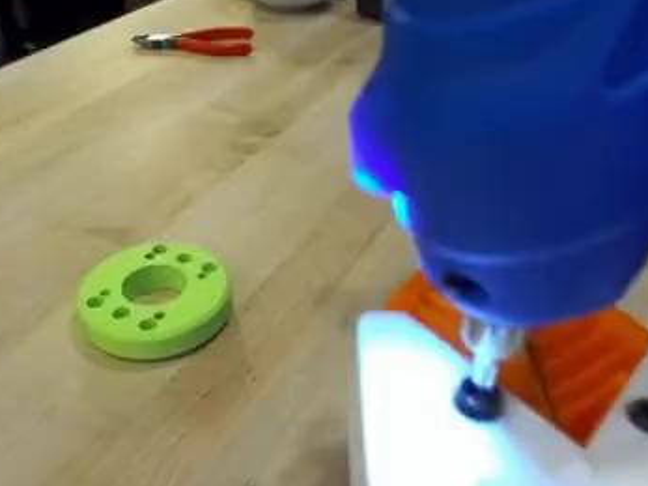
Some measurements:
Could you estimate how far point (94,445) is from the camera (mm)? ~337 millimetres
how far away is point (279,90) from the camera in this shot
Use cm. ~67.4 centimetres
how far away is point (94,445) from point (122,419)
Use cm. ~1.9 centimetres
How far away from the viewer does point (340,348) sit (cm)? ~39.3 centimetres
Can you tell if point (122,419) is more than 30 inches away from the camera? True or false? False
